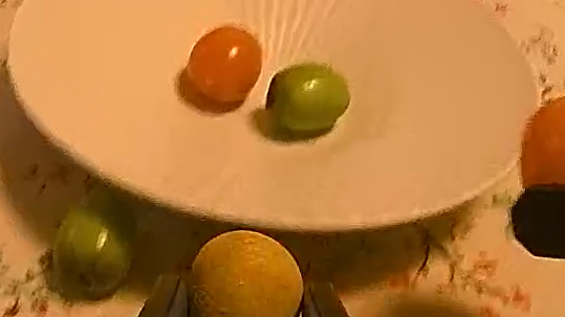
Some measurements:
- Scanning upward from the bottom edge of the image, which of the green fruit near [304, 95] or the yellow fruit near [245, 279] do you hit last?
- The green fruit.
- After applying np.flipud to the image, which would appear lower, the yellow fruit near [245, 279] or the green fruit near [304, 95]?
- The green fruit.
